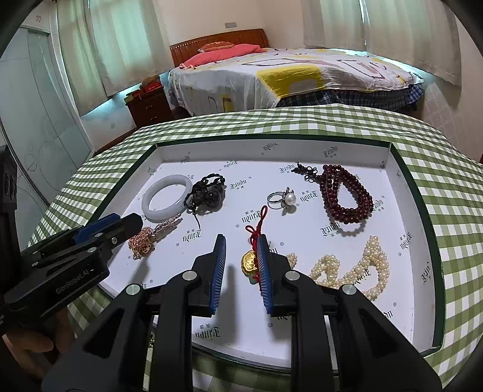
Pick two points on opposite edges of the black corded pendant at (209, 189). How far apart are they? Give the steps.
Actual size ≈ 5.1 cm
Edges: (192, 212), (221, 175)
Size in pixels = √((221 - 192)² + (212 - 175)²) = 47 px
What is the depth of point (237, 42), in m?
1.898
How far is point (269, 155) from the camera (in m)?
0.222
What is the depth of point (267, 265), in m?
0.088
